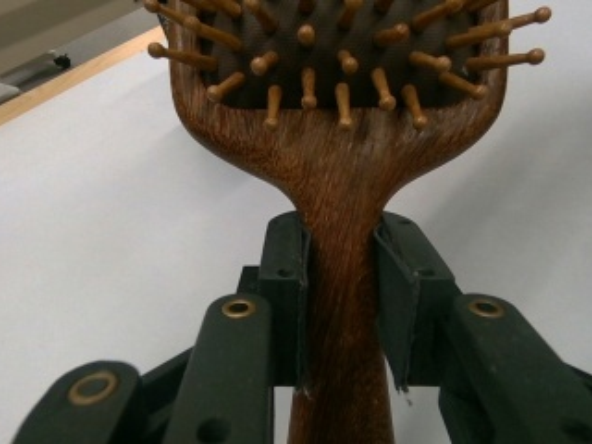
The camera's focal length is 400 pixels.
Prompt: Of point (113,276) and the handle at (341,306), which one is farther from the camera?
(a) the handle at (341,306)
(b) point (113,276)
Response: b

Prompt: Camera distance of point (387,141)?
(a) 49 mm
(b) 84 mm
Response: b

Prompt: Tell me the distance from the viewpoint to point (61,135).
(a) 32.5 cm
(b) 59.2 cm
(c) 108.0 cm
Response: a

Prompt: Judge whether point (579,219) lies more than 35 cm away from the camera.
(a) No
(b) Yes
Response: a

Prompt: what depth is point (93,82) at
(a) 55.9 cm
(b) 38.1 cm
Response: b

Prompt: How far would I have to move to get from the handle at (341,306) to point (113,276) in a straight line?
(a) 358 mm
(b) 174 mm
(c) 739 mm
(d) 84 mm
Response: b

